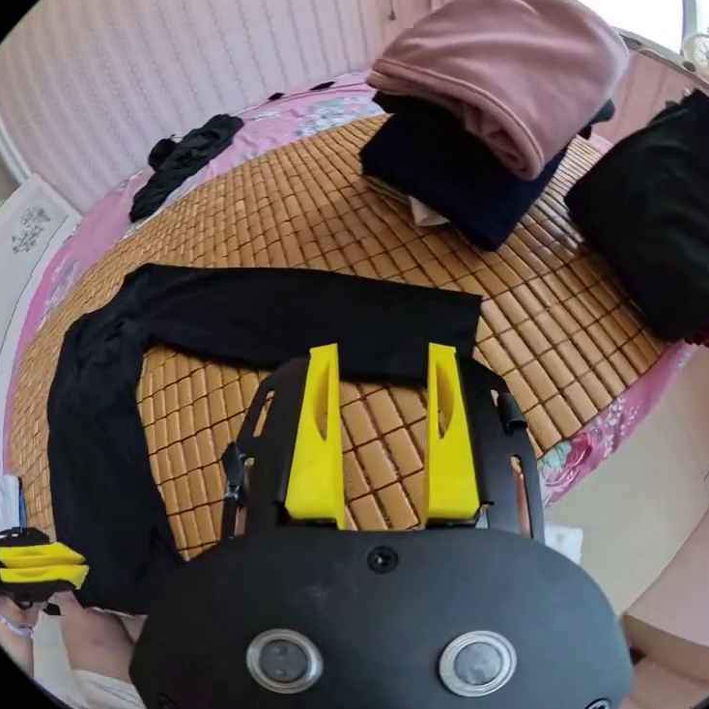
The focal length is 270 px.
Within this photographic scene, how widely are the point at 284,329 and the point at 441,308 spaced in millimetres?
192

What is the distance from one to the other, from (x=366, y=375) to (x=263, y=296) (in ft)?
0.63

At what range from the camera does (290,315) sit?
1.112ft

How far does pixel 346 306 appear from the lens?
326mm

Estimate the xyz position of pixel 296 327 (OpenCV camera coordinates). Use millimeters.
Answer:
(-72, -32, 329)

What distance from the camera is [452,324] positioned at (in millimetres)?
287

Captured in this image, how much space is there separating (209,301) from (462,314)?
0.37 m

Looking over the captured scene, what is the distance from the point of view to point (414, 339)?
290mm

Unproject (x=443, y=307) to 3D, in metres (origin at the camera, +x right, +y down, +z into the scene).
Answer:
(0.103, -0.054, 0.297)

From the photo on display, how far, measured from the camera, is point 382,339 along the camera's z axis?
11.73 inches

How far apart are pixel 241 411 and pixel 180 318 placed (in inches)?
8.47

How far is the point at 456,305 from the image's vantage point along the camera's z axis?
0.966ft

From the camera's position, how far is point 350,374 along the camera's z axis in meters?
0.29

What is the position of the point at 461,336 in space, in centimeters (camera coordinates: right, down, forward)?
(11.6, -1.9, 27.9)

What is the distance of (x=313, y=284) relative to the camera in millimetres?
349

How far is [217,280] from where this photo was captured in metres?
0.40

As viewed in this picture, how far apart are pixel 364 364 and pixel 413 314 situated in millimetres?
81
